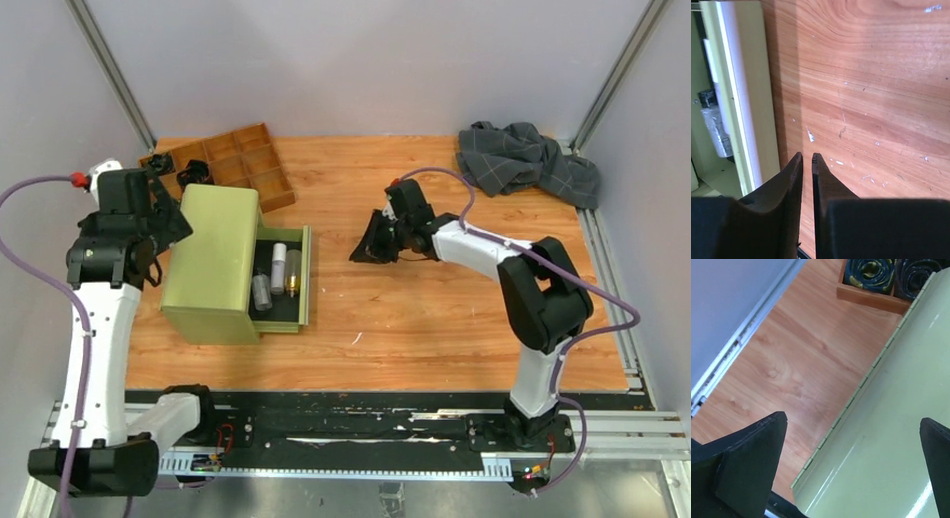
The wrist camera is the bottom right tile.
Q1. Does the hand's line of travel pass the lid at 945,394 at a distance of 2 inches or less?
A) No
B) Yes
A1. A) No

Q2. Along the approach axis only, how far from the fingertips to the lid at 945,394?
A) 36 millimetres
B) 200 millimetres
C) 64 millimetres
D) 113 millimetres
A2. C) 64 millimetres

